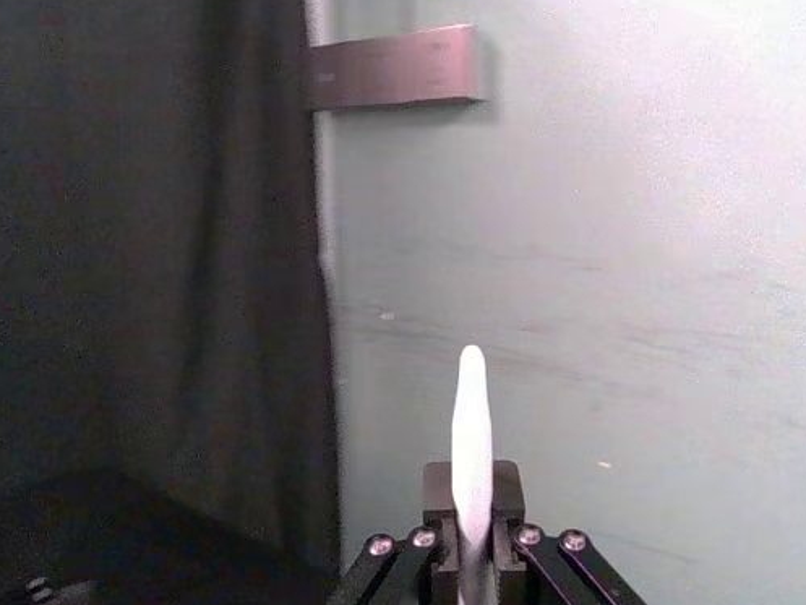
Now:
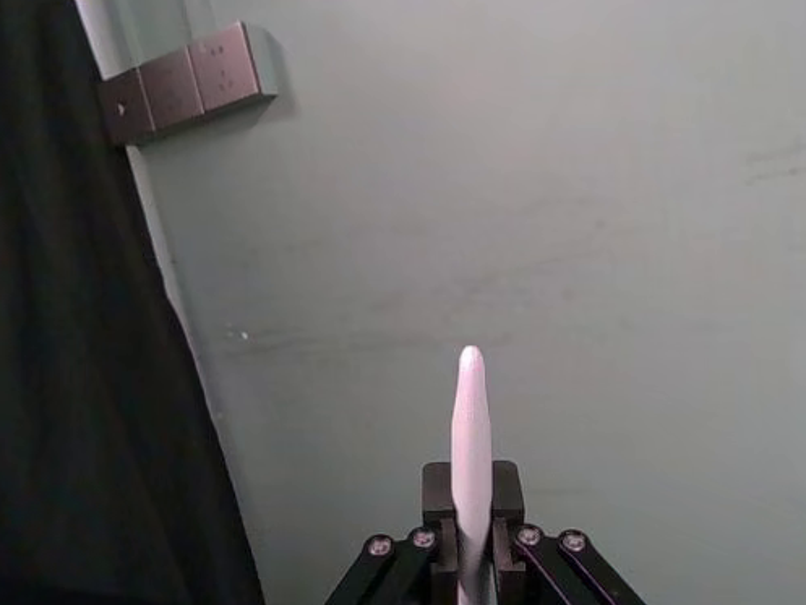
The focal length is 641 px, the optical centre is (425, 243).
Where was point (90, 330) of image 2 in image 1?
[250, 276]
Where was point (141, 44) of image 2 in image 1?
[360, 24]
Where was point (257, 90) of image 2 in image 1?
[468, 93]
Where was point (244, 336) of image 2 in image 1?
[385, 316]
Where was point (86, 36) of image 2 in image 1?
[309, 1]
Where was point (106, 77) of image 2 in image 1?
[315, 44]
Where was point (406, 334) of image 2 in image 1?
[549, 361]
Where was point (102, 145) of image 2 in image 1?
[300, 107]
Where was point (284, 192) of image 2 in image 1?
[463, 194]
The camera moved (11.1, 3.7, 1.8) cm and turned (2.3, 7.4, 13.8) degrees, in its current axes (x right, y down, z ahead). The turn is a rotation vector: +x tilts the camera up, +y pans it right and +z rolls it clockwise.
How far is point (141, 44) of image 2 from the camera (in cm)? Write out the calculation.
Match in image 1: (360, 24)
Lens distortion: small
With the camera's turn undone = (360, 24) rotated by (-2.3, -7.4, -13.8) degrees = (228, 79)
Shift in x = 228 − 141 = 87 px
Pixels from centre = 228 − 425 = -197 px
Depth = (focal length × move right − pixels from centre × move ahead) ÷ shift = (641 × 11.1 − (-197) × 1.8) ÷ 87 = (7115.1 − (-354.6)) ÷ 87 = 7469.7 ÷ 87 = 85.9 cm
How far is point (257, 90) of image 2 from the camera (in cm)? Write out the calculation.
Match in image 1: (468, 93)
Lens distortion: small
With the camera's turn undone = (468, 93) rotated by (-2.3, -7.4, -13.8) degrees = (352, 123)
Shift in x = 352 − 257 = 95 px
Pixels from centre = 352 − 425 = -73 px
Depth = (focal length × move right − pixels from centre × move ahead) ÷ shift = (641 × 11.1 − (-73) × 1.8) ÷ 95 = (7115.1 − (-131.4)) ÷ 95 = 7246.5 ÷ 95 = 76.3 cm
